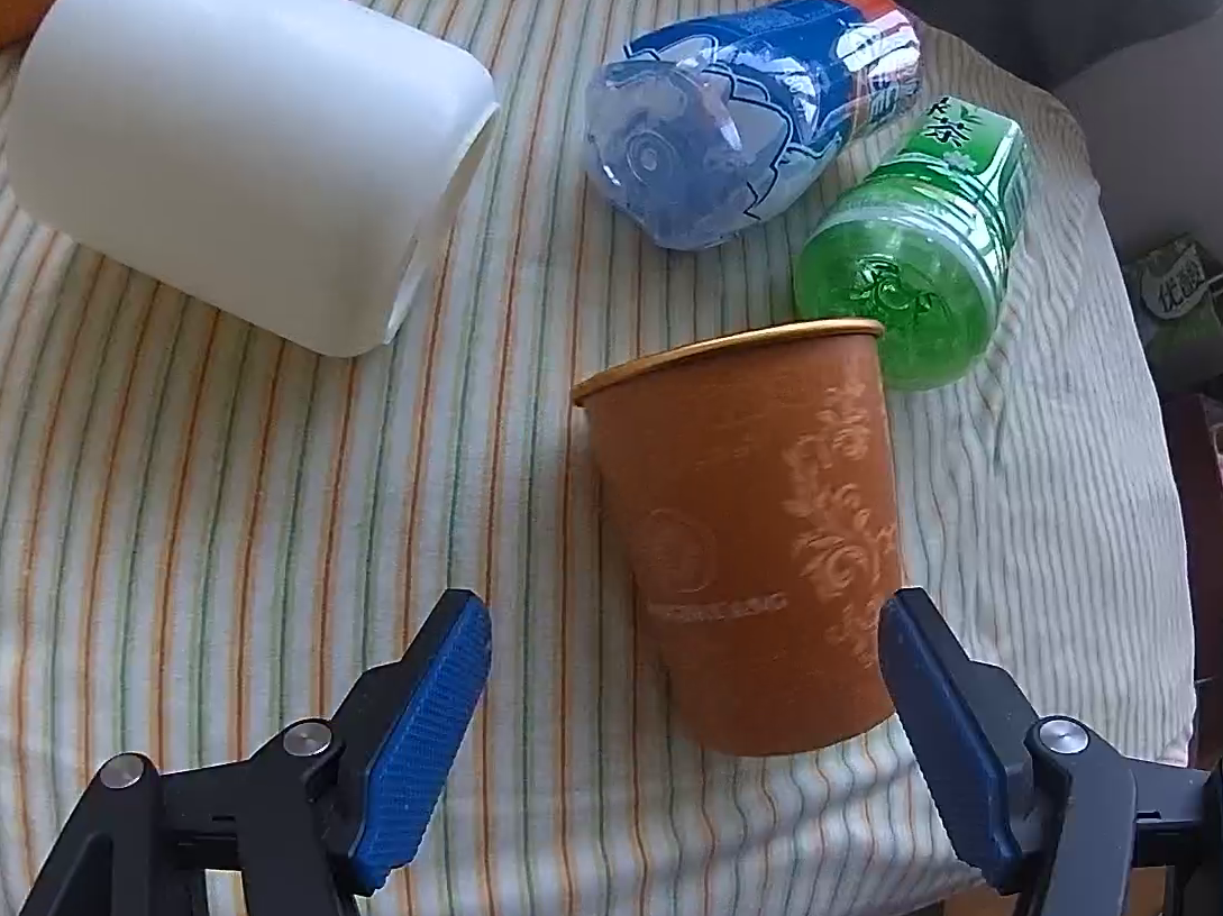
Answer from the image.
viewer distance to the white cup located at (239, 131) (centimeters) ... 9.3
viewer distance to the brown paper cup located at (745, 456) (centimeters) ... 12.8
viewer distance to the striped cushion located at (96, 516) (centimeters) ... 11.0
